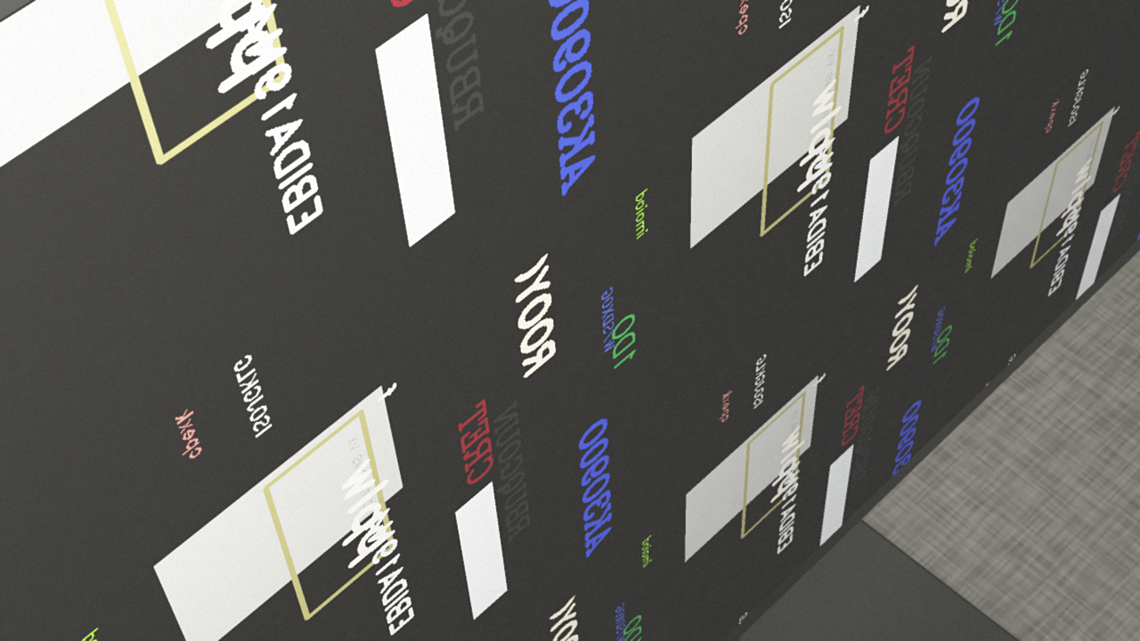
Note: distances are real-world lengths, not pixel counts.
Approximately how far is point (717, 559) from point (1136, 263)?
1.031 ft

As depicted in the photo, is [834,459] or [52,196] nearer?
[52,196]

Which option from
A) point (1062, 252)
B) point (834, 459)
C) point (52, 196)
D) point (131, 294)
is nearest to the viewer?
point (52, 196)

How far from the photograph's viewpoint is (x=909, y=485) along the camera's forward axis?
0.695 m

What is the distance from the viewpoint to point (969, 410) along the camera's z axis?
0.617 metres

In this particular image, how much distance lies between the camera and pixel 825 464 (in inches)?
21.18

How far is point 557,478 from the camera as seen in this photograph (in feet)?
1.346

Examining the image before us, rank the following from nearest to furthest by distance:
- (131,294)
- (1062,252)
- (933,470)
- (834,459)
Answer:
(131,294), (834,459), (1062,252), (933,470)

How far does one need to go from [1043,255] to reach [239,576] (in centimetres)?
32.5

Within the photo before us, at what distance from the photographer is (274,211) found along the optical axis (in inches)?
11.11

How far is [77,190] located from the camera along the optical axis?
0.248 m

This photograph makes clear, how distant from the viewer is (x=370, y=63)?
0.915 ft

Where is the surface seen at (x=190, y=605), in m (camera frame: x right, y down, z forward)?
(-0.067, 0.050, 0.329)

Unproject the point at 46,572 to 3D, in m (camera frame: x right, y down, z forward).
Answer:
(-0.082, 0.039, 0.292)

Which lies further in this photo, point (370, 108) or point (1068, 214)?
point (1068, 214)

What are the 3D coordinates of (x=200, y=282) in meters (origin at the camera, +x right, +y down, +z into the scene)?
(-0.055, -0.006, 0.279)

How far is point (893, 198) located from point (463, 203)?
0.565 feet

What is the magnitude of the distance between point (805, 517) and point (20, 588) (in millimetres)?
306

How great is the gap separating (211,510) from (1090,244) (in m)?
0.376

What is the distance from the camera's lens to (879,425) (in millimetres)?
554

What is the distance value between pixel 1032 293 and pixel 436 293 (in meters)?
0.312

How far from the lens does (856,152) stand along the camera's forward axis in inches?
16.86

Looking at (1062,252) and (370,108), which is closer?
(370,108)
